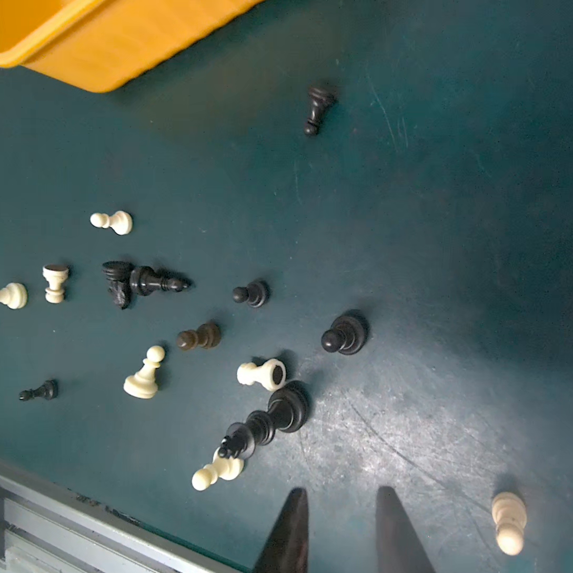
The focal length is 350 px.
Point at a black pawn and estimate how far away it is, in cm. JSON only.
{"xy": [343, 338], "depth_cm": 18.4}
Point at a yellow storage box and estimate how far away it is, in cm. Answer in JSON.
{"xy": [90, 42], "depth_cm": 20.4}
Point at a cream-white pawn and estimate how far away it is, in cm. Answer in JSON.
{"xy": [13, 297], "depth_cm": 31.0}
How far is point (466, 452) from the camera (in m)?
0.19
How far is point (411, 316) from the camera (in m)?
0.19
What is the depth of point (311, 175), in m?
0.21
